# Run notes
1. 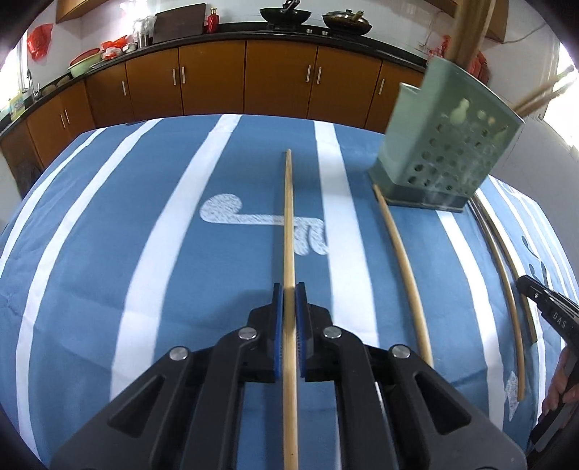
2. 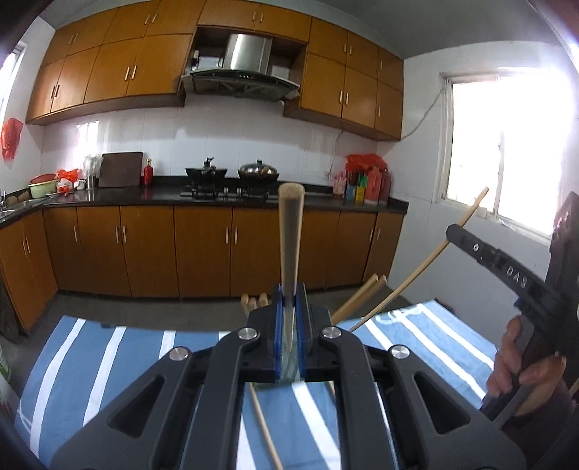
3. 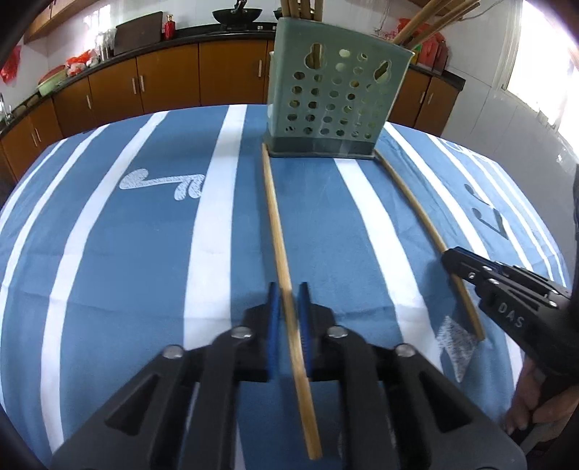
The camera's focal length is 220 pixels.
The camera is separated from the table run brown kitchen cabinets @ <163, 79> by 883 mm.
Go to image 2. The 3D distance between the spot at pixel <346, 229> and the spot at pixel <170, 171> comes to 1528 mm.
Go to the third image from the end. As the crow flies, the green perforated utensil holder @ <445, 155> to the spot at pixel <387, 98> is 1297 mm.
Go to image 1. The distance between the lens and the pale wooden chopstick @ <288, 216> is 162 mm.
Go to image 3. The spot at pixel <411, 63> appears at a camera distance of 1001 mm.
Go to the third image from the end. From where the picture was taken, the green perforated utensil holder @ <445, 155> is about 150 mm away.
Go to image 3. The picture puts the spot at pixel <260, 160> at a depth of 215 mm.
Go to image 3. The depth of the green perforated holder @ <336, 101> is 181 mm.
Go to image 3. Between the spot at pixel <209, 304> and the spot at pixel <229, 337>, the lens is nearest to the spot at pixel <229, 337>.
